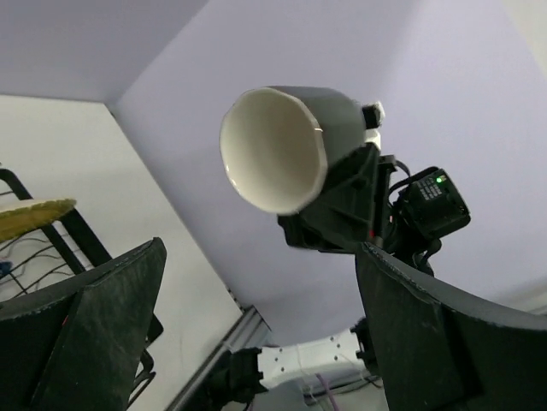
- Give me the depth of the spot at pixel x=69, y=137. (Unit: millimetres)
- 765 mm.
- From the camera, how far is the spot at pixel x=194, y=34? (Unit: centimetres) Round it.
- 85 cm.
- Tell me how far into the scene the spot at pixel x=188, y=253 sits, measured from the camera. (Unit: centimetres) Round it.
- 88 cm.
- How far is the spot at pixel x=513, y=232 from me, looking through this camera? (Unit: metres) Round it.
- 0.73 m.
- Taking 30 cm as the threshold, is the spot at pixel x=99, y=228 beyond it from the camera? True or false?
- True.
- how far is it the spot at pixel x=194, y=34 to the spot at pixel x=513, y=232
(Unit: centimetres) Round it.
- 89 cm.
